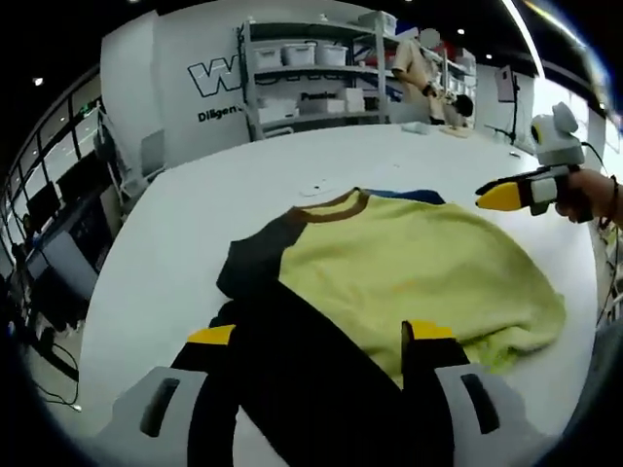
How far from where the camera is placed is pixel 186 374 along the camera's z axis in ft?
0.16

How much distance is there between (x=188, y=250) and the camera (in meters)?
0.28

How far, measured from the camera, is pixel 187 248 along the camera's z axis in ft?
0.92

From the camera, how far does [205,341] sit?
0.226 ft
